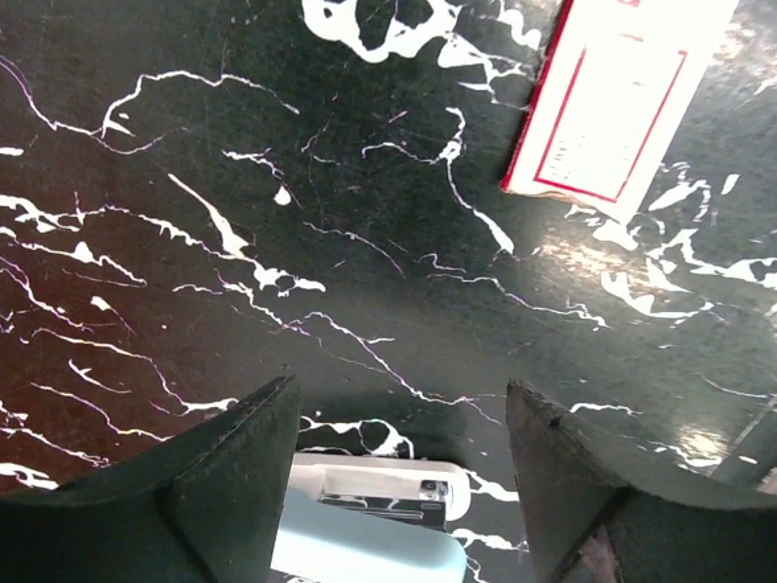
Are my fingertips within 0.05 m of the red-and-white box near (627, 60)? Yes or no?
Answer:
no
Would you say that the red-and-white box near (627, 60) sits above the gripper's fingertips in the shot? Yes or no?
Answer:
yes
